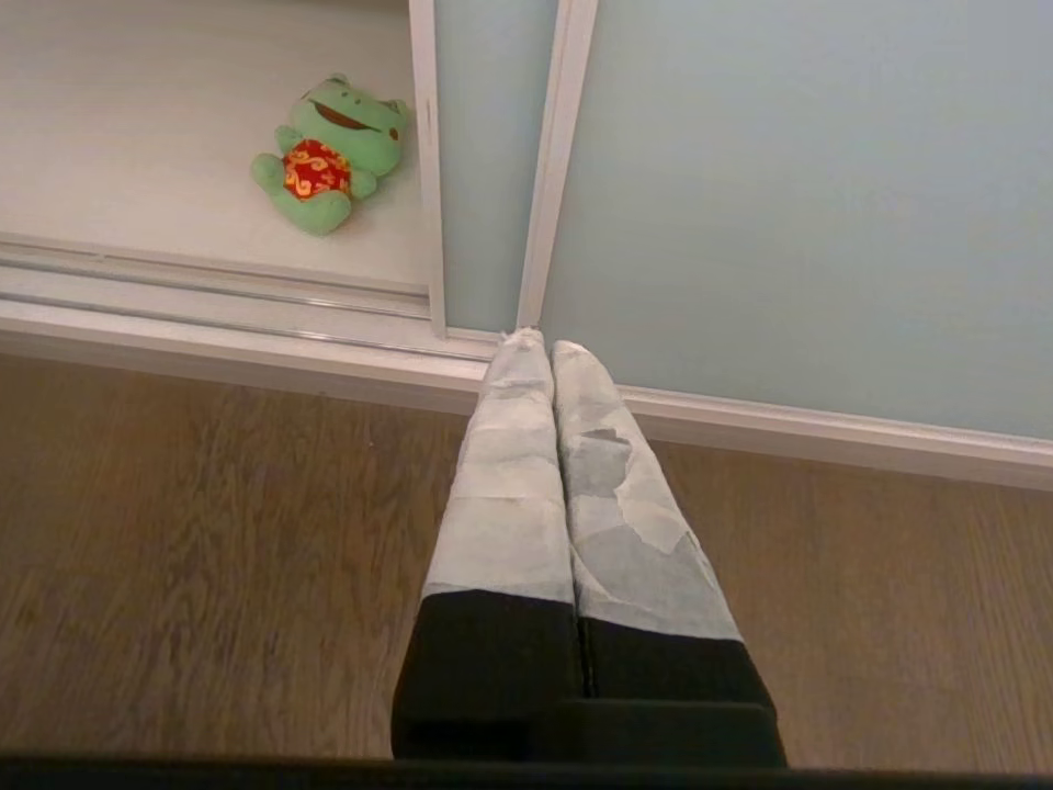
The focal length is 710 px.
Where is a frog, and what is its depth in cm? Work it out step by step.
Location: (341, 135)
Endpoints: (281, 212), (375, 98)
Apparent size = sqrt((375 - 281)^2 + (212 - 98)^2) = 148 px
Physical size: about 15.9 cm
Depth = focal length * physical size / apparent size = 710 * 15.9 / 148 = 76.3 cm
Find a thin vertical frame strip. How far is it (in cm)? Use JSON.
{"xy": [546, 223], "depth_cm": 49.5}
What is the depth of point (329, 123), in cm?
73.4
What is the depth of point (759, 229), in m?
0.484
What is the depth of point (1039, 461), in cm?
70.6
